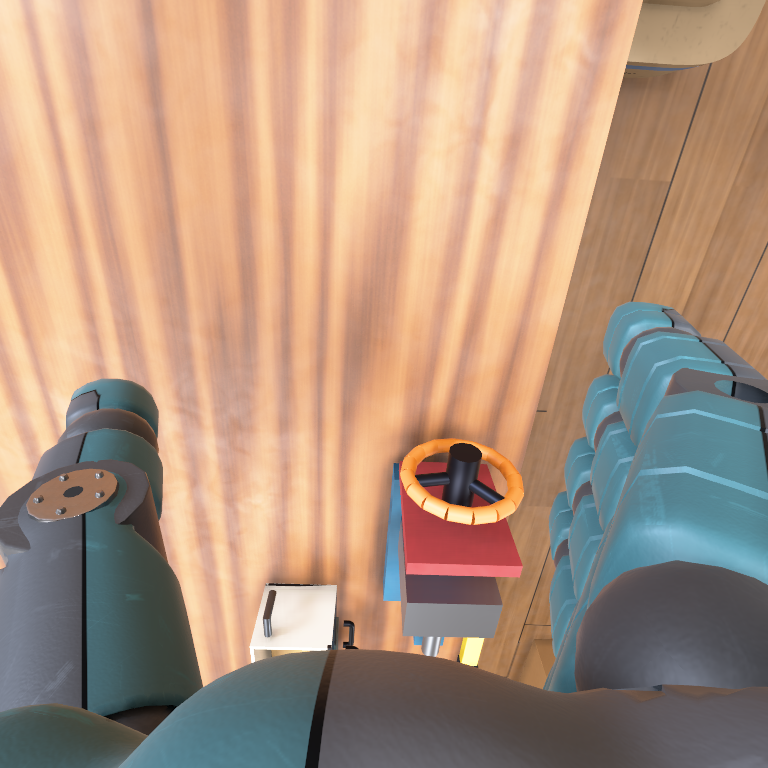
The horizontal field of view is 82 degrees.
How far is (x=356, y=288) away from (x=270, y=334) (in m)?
0.100

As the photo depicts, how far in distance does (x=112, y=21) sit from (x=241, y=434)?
1.227 ft

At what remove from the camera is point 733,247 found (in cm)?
120.1

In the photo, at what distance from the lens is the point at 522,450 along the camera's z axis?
52.0 centimetres

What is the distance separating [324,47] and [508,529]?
43.5cm

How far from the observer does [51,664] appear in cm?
7.1

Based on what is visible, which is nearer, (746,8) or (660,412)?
(660,412)

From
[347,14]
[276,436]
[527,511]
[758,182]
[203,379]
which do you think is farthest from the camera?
[527,511]

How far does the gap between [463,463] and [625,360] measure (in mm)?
264

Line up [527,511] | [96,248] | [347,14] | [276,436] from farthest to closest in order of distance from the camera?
[527,511] → [276,436] → [96,248] → [347,14]

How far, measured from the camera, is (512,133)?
1.205 ft

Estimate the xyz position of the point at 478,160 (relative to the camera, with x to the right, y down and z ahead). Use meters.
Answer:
(0.081, -0.191, 0.376)

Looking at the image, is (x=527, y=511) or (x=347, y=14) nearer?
(x=347, y=14)

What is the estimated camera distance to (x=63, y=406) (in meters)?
0.483

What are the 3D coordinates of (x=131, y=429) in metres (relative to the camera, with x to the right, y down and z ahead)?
(-0.081, 0.015, 0.141)

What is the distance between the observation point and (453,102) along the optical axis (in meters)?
0.356

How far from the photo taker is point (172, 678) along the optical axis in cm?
7.5

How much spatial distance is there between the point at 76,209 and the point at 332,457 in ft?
1.136

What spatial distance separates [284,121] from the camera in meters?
0.361

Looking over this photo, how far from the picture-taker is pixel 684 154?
109.3 centimetres

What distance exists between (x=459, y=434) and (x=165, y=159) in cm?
39.2

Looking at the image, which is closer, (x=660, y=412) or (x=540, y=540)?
(x=660, y=412)

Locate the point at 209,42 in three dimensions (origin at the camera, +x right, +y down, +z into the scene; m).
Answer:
(-0.133, -0.260, 0.336)
